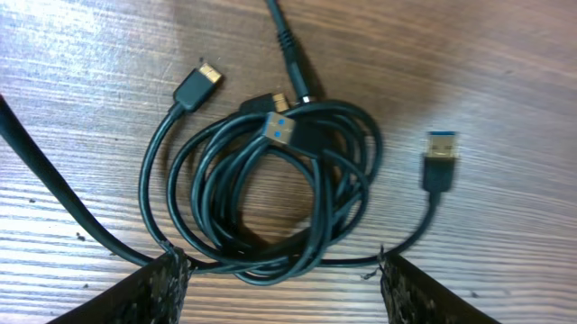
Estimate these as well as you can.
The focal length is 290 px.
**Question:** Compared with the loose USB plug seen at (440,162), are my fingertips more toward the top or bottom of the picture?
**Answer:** The fingertips are closer to the bottom edge than the loose USB plug seen at (440,162).

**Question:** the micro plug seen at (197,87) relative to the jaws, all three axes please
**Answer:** Go 4.9cm to the left, 3.9cm up and 9.0cm forward.

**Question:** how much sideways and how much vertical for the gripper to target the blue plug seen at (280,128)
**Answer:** 0.3cm to the left and 2.6cm up, roughly.

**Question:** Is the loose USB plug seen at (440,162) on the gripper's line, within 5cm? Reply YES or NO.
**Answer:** NO

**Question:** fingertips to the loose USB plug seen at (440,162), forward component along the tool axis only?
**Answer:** 11.6cm ahead.

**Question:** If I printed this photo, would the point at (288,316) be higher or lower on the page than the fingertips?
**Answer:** In the photo, the point at (288,316) appears lower than the fingertips.

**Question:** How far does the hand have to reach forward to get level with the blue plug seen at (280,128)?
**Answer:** Around 6.0cm forward.

